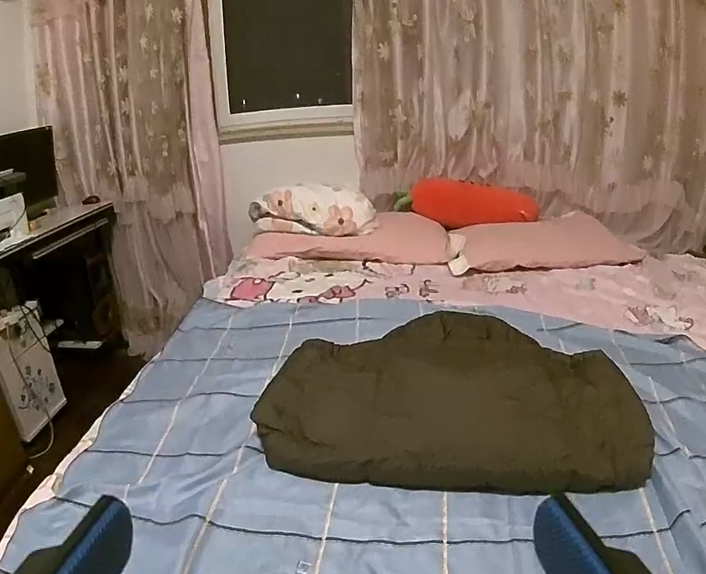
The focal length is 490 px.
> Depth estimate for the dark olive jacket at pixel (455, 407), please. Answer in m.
0.66
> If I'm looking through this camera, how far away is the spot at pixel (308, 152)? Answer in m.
1.91
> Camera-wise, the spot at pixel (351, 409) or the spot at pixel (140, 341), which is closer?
spot at pixel (351, 409)
